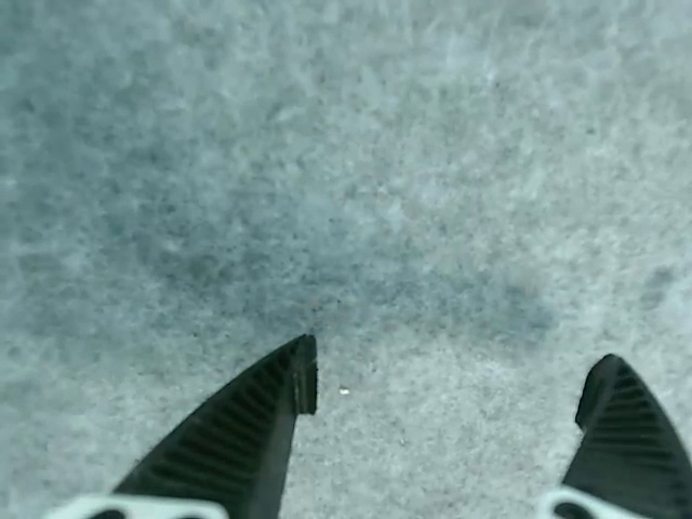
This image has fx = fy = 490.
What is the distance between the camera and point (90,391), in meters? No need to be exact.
Depth: 0.13 m.
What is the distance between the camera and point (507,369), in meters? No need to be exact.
Depth: 0.13 m.
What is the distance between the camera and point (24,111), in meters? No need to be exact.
Depth: 0.10 m.
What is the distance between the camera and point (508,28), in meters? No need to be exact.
Depth: 0.10 m.
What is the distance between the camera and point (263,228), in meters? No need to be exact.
Depth: 0.11 m.
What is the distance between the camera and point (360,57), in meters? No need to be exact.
Depth: 0.10 m.
